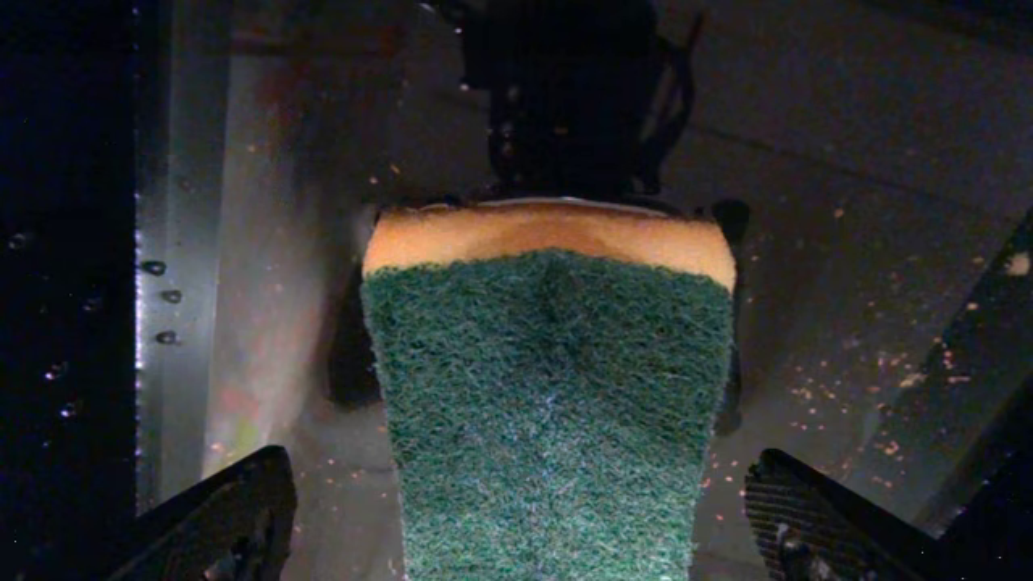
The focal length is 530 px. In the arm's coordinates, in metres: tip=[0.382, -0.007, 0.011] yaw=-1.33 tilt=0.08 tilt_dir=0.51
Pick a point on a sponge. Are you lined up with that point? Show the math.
Sponge: pixel (549, 422)
Where the gripper would land: (522, 476)
Gap right in the image ≈ 0.004 m
Gap up in the image ≈ 0.020 m
Image right, in the arm's axes = (cos(yaw), sin(yaw)) = (cos(-1.33), sin(-1.33)) = (0.238, -0.971)
Image up, in the arm's axes = (-sin(yaw), cos(yaw)) = (0.971, 0.238)
Move = gap right · image right + gap up · image up = 0.004 · (0.238, -0.971) + 0.020 · (0.971, 0.238) = (0.020, 0.001) m
Target = tip + move = (0.382, -0.007) + (0.020, 0.001) = (0.402, -0.006) m
Length of the move = √(0.020² + 0.001²) = 0.02002 m
Lined up (within 0.02 m)? 0.02002 ≥ 0.02, so no
